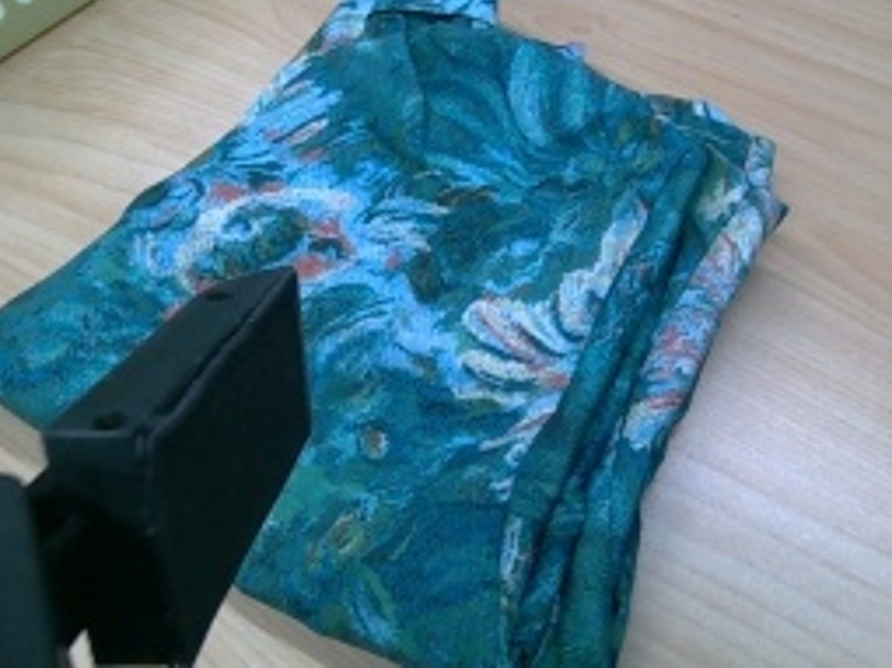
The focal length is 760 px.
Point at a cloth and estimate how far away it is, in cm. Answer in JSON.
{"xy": [515, 215], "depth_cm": 27.0}
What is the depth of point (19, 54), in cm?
33.6
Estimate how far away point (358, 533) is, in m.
0.196
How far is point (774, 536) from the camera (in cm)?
21.9
